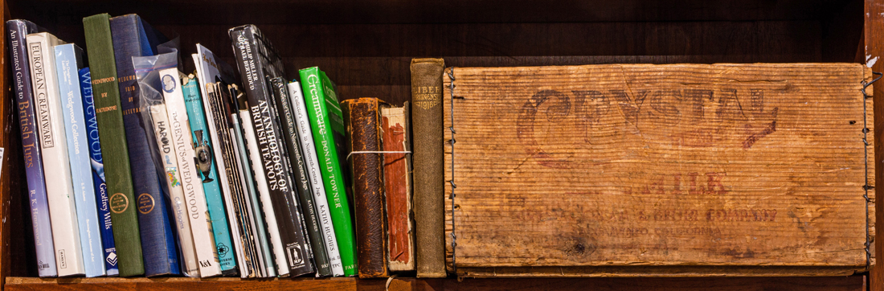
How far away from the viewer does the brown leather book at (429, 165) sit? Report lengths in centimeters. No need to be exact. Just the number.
58

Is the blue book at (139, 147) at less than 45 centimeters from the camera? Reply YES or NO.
NO

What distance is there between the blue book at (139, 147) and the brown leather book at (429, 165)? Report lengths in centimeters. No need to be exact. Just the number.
33

